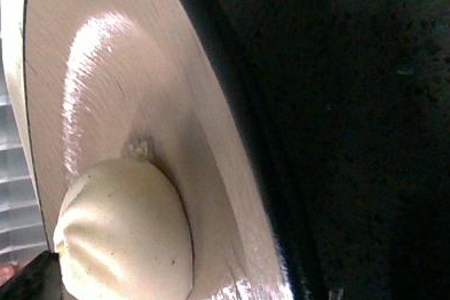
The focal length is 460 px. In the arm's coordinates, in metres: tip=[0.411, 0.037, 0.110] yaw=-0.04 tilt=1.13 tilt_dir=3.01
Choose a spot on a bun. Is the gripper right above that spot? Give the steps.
Bun: at (127, 243)
Spot straight below the gripper: (340, 227)
Offset right in the picture ~ -0.033 m
Offset up in the picture ~ -0.013 m
Picture right, in the arm's axes = (cos(yaw), sin(yaw)) = (cos(-0.04), sin(-0.04)) = (0.999, -0.040)
Picture up, in the arm's axes = (-sin(yaw), cos(yaw)) = (0.040, 0.999)
Move = offset right * picture right + offset up * picture up = -0.033 * (0.999, -0.040) + (-0.013) * (0.040, 0.999) = (-0.033, -0.012) m
Goal = tip + move = (0.411, 0.037) + (-0.033, -0.012) = (0.378, 0.025) m
Distance to move = sqrt((-0.033)**2 + (-0.012)**2) = 0.035 m
Lined up (within 0.02 m)? 0.035 >= 0.02, so no
